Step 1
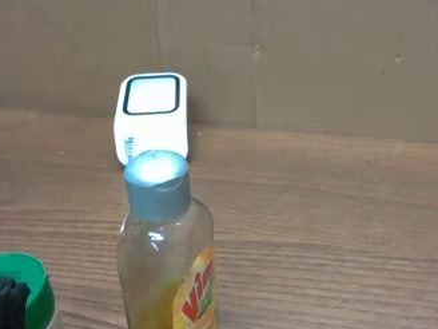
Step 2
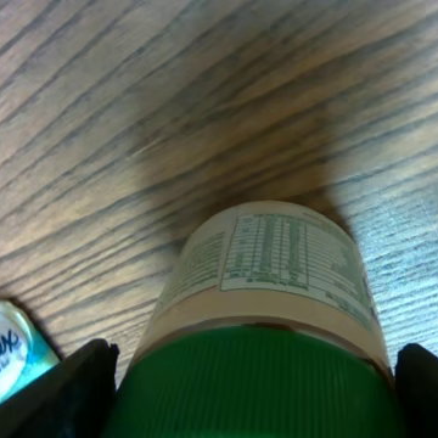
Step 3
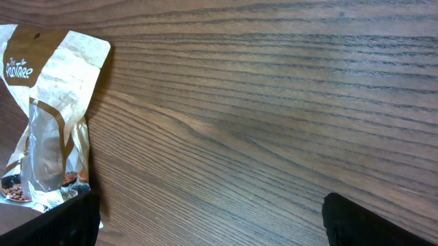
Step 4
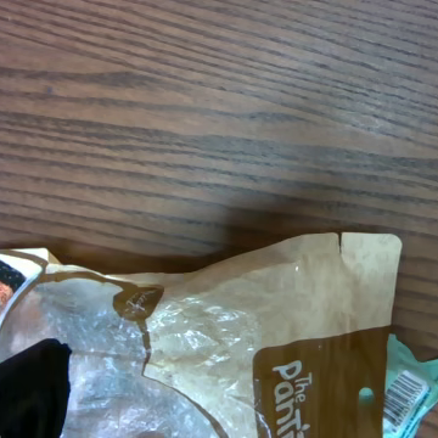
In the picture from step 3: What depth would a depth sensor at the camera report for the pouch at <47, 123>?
211 millimetres

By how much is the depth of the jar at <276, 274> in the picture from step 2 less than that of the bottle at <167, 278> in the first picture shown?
122 millimetres

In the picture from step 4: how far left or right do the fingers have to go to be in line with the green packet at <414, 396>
right: 65 millimetres

